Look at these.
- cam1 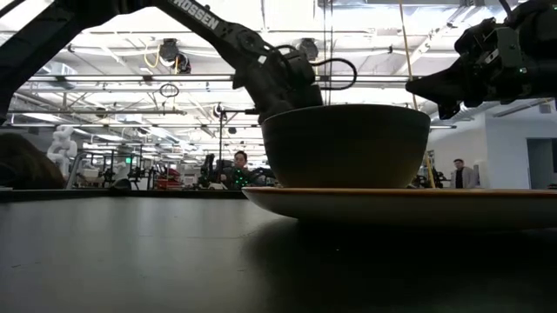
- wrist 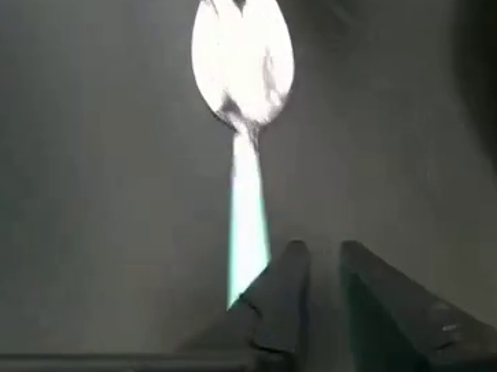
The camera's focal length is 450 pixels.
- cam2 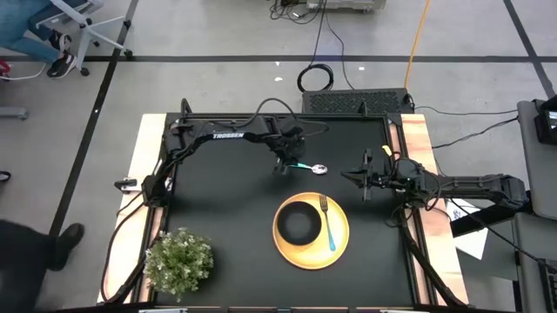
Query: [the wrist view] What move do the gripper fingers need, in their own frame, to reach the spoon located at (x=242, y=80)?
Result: Left 3 centimeters, up 3 centimeters, forward 8 centimeters
